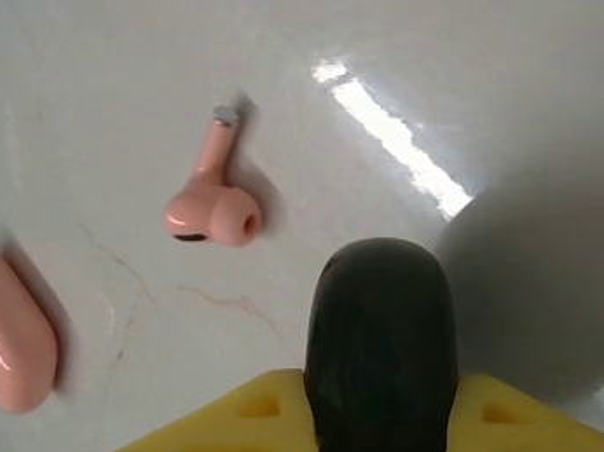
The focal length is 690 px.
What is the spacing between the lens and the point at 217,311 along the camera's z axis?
181 mm

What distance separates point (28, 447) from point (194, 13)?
237 mm

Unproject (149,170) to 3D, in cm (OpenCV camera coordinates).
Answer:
(-4.0, -1.5, 18.8)

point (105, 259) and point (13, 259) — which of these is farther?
point (13, 259)

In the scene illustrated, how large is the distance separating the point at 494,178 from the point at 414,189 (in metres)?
0.02

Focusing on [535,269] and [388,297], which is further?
[535,269]

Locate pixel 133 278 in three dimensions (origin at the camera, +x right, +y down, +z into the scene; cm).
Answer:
(-4.9, 1.5, 21.0)

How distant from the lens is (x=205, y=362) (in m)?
0.19

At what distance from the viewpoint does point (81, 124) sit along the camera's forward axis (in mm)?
209

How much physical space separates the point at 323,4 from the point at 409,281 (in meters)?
0.07

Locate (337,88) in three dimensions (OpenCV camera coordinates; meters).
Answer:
(0.007, -0.027, 0.131)

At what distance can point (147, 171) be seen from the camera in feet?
0.62

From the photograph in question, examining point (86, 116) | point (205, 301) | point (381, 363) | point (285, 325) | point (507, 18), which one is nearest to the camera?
point (381, 363)

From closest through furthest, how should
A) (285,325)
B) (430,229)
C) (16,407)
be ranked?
(430,229), (285,325), (16,407)

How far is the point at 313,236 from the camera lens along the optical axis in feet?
0.48

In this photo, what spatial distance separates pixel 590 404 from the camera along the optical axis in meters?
0.11

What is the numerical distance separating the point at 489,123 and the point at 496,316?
1.33 inches

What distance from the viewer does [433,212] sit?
122 mm

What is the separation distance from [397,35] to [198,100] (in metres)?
0.06

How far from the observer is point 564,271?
0.347 ft

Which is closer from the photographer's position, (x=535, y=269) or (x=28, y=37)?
(x=535, y=269)

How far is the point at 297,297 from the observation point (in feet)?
0.51

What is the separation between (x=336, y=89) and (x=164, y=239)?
8.0cm
